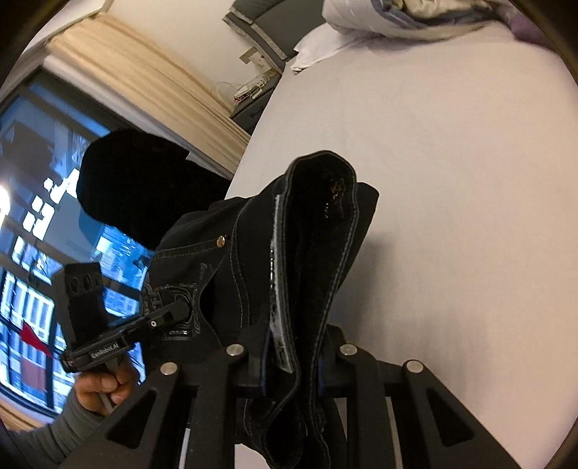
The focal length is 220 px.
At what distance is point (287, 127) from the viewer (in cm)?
51.4

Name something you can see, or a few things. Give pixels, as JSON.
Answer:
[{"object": "waistband", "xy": [318, 223]}, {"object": "window", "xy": [28, 253]}]

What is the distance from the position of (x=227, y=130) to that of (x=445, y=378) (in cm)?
184.1

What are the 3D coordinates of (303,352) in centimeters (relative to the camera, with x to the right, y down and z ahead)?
(0.6, 4.5, 9.0)

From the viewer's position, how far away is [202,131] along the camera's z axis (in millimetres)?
1380

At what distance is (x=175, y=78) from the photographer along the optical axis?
3.854 feet

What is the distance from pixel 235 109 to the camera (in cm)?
155.5

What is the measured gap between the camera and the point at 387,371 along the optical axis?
0.229 ft

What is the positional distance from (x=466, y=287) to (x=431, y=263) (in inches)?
1.46

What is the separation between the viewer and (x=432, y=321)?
0.133 metres

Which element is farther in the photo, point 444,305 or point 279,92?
point 279,92

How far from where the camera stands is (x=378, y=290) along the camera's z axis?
178 millimetres

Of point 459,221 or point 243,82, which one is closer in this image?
point 459,221

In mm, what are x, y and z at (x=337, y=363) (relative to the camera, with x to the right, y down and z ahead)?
(18, 43, 75)

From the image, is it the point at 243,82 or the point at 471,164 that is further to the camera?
the point at 243,82

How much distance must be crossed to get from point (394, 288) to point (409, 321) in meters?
0.032

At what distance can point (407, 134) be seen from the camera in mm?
234

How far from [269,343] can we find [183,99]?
1.817m
